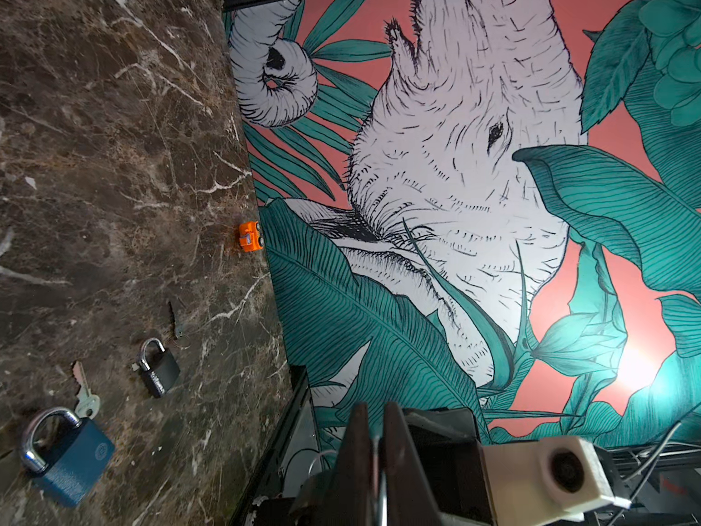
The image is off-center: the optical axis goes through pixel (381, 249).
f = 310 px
With the camera at the origin and axes x right, y up, z backward, what are the coordinates of the small orange toy in cm?
(-19.2, 0.4, -48.1)
Determine the 3D coordinates of the key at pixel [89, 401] in the camera frame, defined as x right, y up, z backward, and express them in cm.
(-21.5, -11.3, -23.1)
